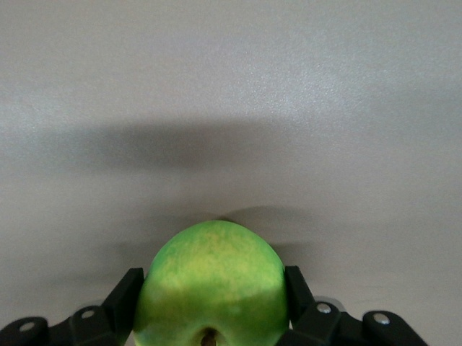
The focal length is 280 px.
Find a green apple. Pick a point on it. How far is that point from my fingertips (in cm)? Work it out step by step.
Where the fingertips would meet: pixel (214, 275), depth ≈ 16.4 cm
Green apple: pixel (214, 288), depth ≈ 12.1 cm
Ahead = object depth - fingertip depth = 12.1 - 16.4 = -4.3 cm
Right of the fingertips ≈ 0.3 cm
Down from the fingertips ≈ -1.0 cm
Total distance = √(ahead² + right² + down²) = √((-4.3)² + 0.3² + (-1.0)²) = 4.4 cm
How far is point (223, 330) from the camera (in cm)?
11.9
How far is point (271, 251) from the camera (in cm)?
15.0
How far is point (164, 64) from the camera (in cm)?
15.7
